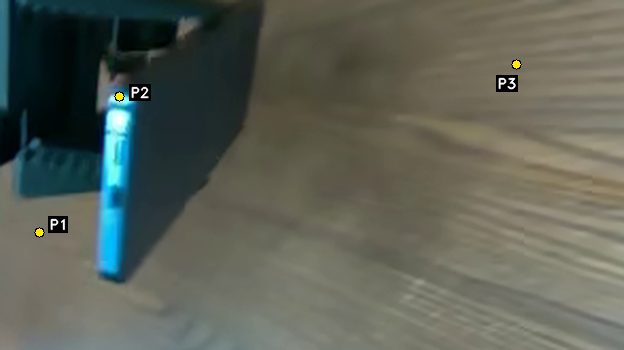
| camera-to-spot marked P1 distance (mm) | 753 |
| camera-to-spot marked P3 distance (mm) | 320 |
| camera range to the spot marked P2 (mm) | 219 |
